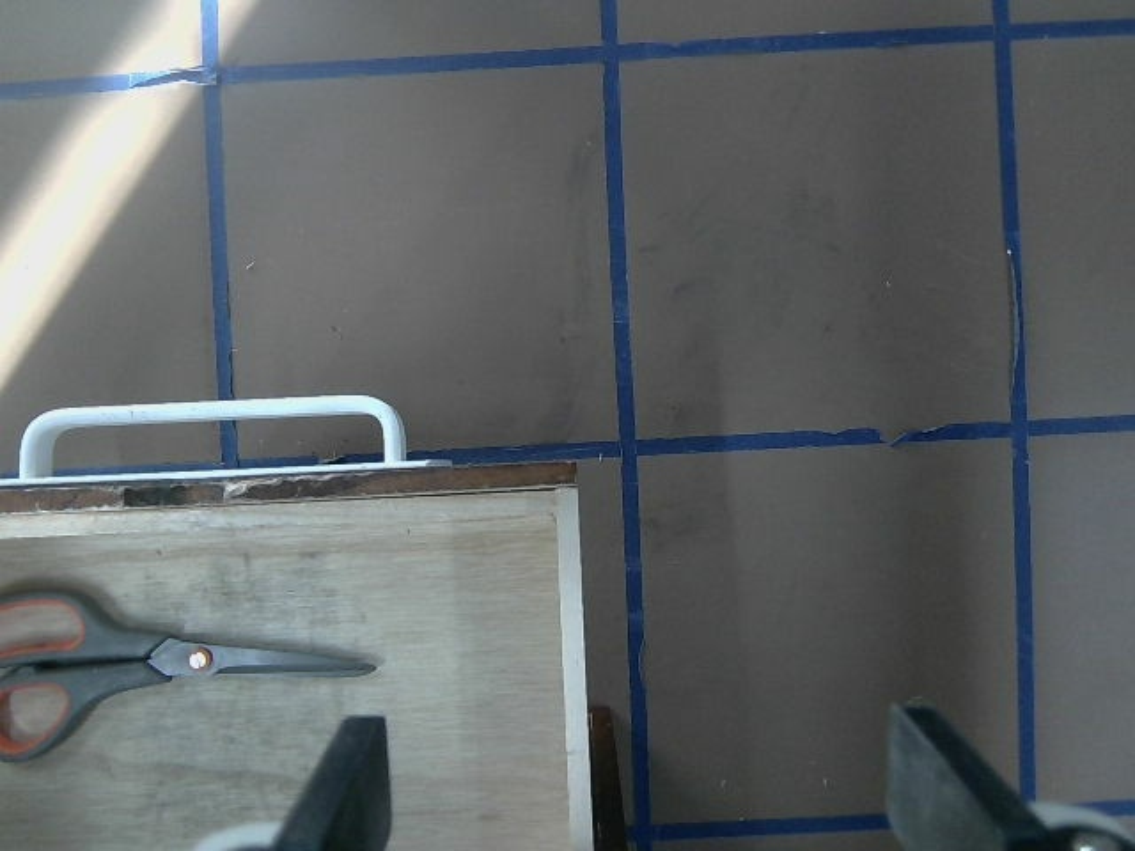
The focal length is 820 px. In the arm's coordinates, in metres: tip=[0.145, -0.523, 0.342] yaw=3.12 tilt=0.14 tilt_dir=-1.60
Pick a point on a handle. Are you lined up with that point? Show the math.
Handle: pixel (38, 447)
Where the gripper would land: (596, 541)
Offset right in the image ≈ -0.243 m
Offset up in the image ≈ 0.062 m
Image right, in the arm's axes = (cos(yaw), sin(yaw)) = (cos(3.12), sin(3.12)) = (-1.000, 0.022)
Image up, in the arm's axes = (-sin(yaw), cos(yaw)) = (-0.022, -1.000)
Move = offset right × image right + offset up × image up = -0.243 × (-1.000, 0.022) + 0.062 × (-0.022, -1.000) = (0.242, -0.067) m
Target = tip + move = (0.145, -0.523) + (0.242, -0.067) = (0.387, -0.590) m
Length of the move = √(0.242² + (-0.067)²) = 0.251 m
Lined up (within 0.02 m)? 0.251 ≥ 0.02, so no
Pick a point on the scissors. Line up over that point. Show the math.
Scissors: pixel (73, 656)
Where the gripper would land: (596, 541)
Offset right in the image ≈ -0.246 m
Offset up in the image ≈ -0.035 m
Image right, in the arm's axes = (cos(yaw), sin(yaw)) = (cos(3.12), sin(3.12)) = (-1.000, 0.022)
Image up, in the arm's axes = (-sin(yaw), cos(yaw)) = (-0.022, -1.000)
Move = offset right × image right + offset up × image up = -0.246 × (-1.000, 0.022) + (-0.035) × (-0.022, -1.000) = (0.247, 0.030) m
Target = tip + move = (0.145, -0.523) + (0.247, 0.030) = (0.392, -0.493) m
Length of the move = √(0.247² + 0.030²) = 0.249 m
Lined up before moving (within 0.02 m)? 0.249 ≥ 0.02, so no
